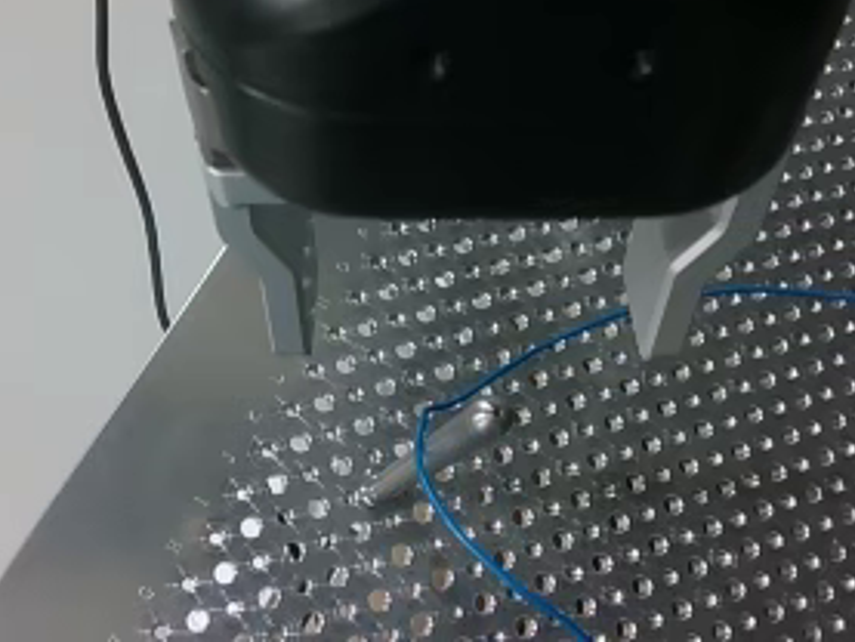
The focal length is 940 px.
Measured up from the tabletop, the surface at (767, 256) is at 0.000 m.
